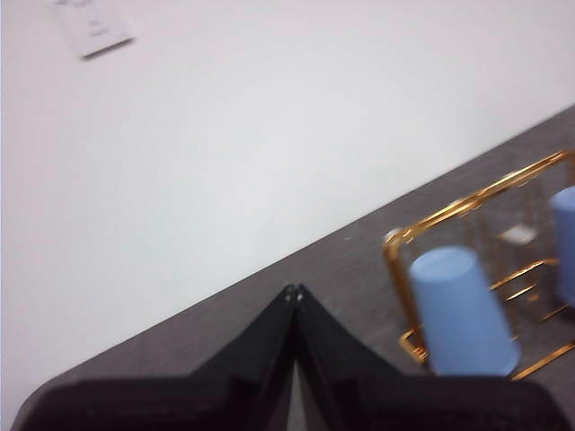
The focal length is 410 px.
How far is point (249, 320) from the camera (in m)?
0.665
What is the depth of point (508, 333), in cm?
38.1
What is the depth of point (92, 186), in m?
0.680
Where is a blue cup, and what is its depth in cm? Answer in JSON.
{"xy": [465, 327], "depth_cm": 35.9}
